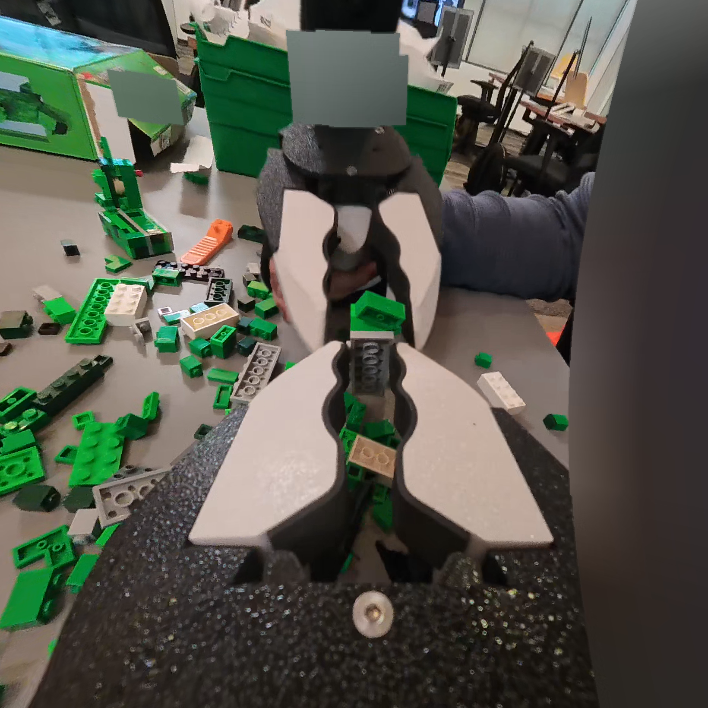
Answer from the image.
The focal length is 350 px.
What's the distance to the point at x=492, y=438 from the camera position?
Approximately 0.083 metres

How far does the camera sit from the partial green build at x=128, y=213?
Approximately 0.297 metres

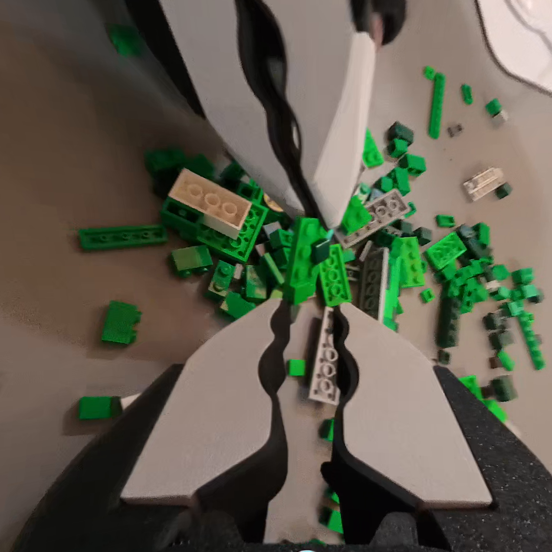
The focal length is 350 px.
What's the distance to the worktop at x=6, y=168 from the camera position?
Approximately 0.156 metres

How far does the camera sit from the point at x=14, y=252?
Approximately 0.145 metres

